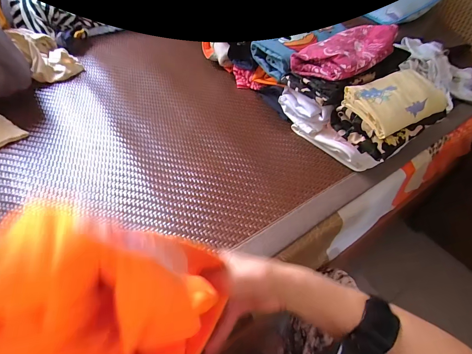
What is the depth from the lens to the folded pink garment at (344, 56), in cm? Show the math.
Edges: (291, 72), (398, 28)
Physical size parallel to the image plane ≈ 22.7 cm
Size in pixels = √((398 − 291)² + (72 − 28)²) = 116 px
Focal length ≈ 270 px
Distance from the camera = focal length × physical size ÷ size in pixels = 270 × 22.7 ÷ 116 = 52.8 cm
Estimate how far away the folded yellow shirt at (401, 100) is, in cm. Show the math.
Edges: (341, 102), (448, 105)
Physical size parallel to the image plane ≈ 19.3 cm
Size in pixels = √((448 − 341)² + (105 − 102)²) = 107 px
Distance from the camera = focal length × physical size ÷ size in pixels = 270 × 19.3 ÷ 107 = 48.7 cm
